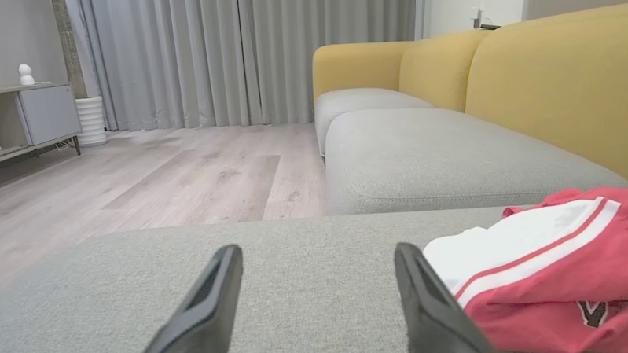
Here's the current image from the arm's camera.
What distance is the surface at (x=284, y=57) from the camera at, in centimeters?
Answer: 370.0 cm.
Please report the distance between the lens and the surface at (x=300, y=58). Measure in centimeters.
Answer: 370.4 cm.
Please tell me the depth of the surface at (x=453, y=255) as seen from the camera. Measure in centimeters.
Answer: 27.8 cm.
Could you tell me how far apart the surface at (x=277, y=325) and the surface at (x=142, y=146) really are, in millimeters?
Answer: 3016 mm.
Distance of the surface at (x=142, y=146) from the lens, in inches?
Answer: 117.4 in.
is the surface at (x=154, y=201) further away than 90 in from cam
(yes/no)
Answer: No.
